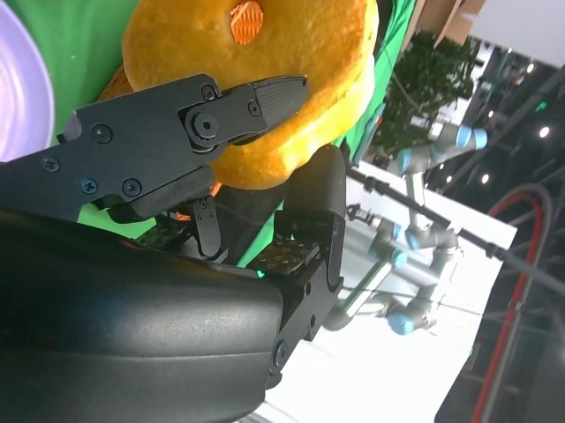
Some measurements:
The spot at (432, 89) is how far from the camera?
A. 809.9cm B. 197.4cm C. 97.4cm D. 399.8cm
D.
